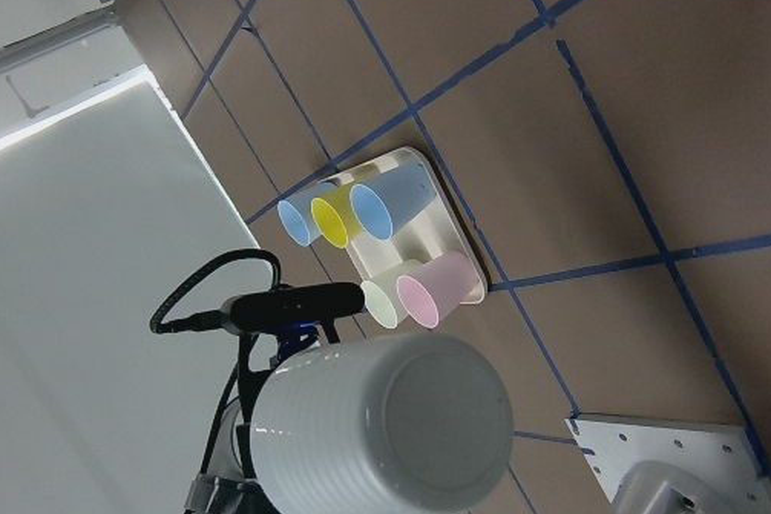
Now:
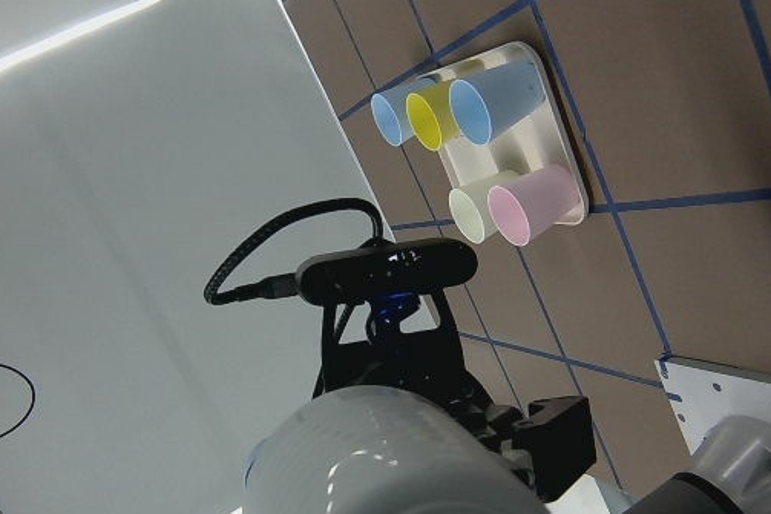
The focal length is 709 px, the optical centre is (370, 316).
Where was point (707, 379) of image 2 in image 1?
[614, 431]
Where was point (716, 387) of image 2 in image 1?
[622, 437]
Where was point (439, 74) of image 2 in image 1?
[338, 178]
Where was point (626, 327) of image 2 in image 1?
[536, 391]
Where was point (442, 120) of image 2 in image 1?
[346, 220]
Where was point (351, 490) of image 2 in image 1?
moved
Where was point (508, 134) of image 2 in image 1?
[407, 228]
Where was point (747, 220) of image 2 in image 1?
[623, 286]
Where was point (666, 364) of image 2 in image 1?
[576, 421]
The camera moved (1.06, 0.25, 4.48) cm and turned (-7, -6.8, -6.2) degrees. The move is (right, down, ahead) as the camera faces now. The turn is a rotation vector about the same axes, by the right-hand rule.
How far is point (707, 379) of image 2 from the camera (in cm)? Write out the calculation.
Same point in image 1: (614, 431)
Lens distortion: small
With the camera's turn undone = (614, 431) rotated by (7, 6.8, 6.2) degrees = (698, 378)
Parallax in x = 698 - 707 = -9 px, too small to triangulate
Estimated depth ≈ 77.0 cm
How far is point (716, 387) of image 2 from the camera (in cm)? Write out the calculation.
Same point in image 1: (622, 437)
Lens distortion: small
With the camera's turn undone = (622, 437) rotated by (7, 6.8, 6.2) degrees = (706, 385)
Parallax in x = 706 - 716 = -10 px
Pixels from centre = 706 - 370 = 336 px
Depth = (focal length · move right - pixels from centre · move ahead) / parallax = (709 · 1.06 - 336 · 4.48) / (-10) = (751.54 - 1505.28) / (-10) = -753.74 / (-10) = 75.4 cm
